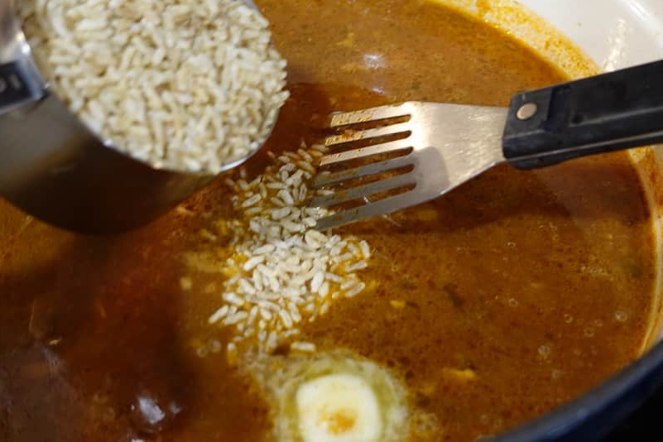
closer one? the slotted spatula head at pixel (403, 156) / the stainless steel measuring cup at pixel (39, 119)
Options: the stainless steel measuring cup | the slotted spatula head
the stainless steel measuring cup
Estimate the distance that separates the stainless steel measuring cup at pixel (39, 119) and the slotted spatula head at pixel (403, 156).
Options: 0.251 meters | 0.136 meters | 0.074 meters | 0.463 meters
0.136 meters
